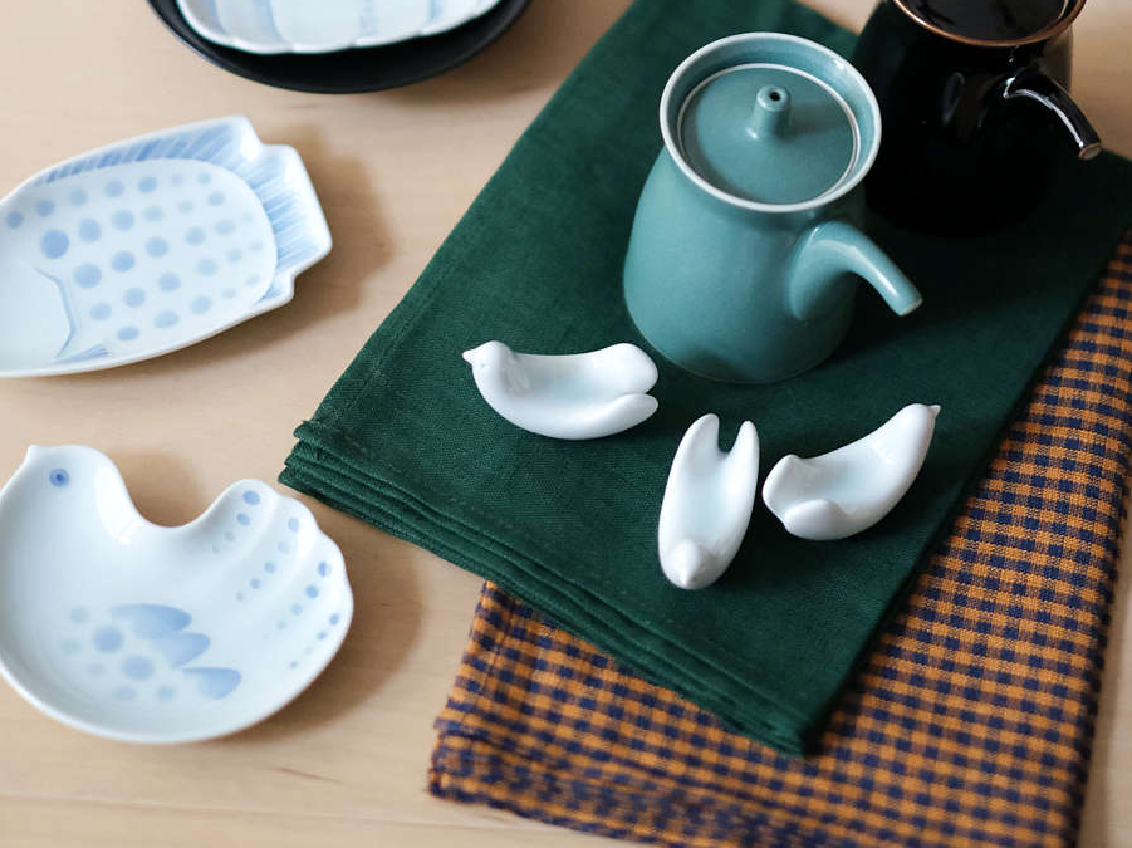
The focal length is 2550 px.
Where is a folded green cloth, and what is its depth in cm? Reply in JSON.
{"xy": [613, 486], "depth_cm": 71.5}
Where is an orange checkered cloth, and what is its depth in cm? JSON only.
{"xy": [911, 712], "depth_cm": 68.5}
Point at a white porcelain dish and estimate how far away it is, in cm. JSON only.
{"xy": [130, 254], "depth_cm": 76.7}
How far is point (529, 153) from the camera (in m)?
0.791
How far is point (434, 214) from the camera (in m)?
0.789
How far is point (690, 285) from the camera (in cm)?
71.9
